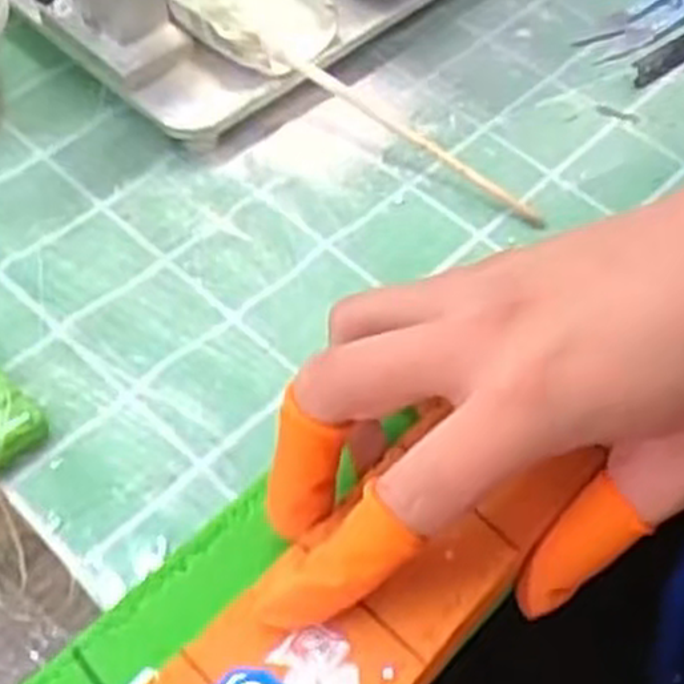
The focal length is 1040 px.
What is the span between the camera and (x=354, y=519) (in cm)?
28.4

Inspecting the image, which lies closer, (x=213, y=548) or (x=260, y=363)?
(x=213, y=548)

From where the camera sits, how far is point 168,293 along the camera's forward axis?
0.392 metres

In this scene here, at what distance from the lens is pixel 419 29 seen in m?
0.471

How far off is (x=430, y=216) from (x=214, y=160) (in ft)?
0.296

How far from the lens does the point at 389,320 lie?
30.6 centimetres

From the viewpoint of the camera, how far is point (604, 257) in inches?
11.17

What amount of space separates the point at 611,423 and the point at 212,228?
195mm

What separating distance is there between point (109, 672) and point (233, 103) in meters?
0.228

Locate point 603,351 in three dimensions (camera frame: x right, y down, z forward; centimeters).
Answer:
(6.9, 0.3, 27.1)

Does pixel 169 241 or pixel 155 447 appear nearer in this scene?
pixel 155 447

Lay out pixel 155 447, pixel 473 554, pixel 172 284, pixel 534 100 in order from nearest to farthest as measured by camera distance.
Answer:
pixel 473 554 < pixel 155 447 < pixel 172 284 < pixel 534 100

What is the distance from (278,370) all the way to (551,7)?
0.238 metres

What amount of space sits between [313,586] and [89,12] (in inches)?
10.25

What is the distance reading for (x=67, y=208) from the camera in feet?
1.368

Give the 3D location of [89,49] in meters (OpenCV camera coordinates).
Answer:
(-0.102, -0.119, 0.430)

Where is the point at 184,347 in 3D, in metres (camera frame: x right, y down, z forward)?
(-0.055, 0.002, 0.376)

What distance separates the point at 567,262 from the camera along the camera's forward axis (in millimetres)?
290

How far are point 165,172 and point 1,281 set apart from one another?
7.6 cm

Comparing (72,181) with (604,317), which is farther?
(72,181)

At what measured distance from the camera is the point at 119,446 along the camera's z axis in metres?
0.355

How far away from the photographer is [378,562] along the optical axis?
0.281 m

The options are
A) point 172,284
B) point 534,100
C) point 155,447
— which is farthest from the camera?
point 534,100
